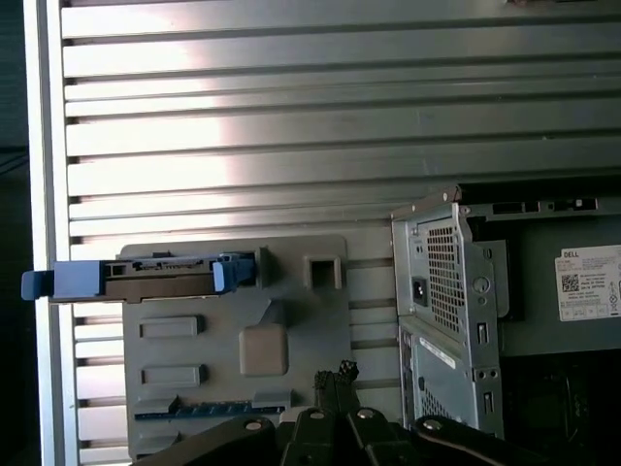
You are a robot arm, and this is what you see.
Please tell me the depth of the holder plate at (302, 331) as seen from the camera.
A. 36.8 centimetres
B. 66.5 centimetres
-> A
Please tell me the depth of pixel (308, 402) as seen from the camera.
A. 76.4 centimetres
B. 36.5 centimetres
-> B
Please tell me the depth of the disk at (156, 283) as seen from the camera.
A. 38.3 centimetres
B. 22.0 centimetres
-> B
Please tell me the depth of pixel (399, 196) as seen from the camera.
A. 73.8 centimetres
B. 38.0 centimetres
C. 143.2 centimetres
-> B
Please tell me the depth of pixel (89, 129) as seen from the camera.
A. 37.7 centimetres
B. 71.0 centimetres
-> A
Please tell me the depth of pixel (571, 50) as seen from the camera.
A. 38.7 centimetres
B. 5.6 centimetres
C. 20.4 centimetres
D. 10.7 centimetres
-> A
